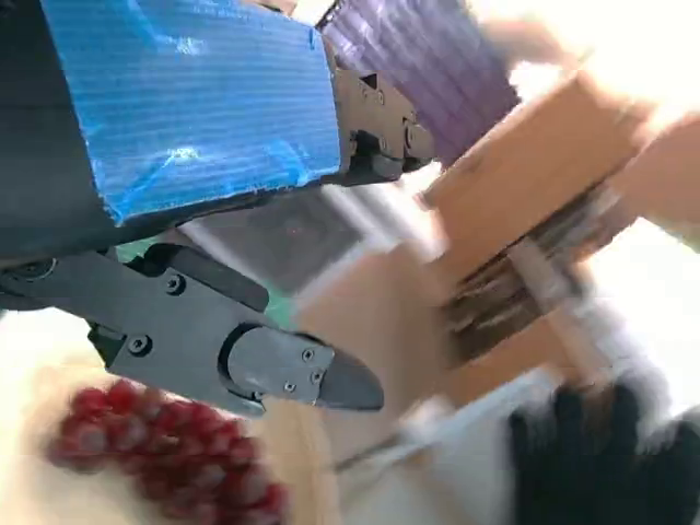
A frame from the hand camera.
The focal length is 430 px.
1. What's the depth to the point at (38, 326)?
About 0.283 m from the camera.
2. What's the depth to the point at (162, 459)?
About 0.278 m from the camera.
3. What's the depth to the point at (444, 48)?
About 1.272 m from the camera.
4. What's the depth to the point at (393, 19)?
About 1.244 m from the camera.
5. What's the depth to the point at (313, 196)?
About 1.567 m from the camera.
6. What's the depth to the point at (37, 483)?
About 0.231 m from the camera.
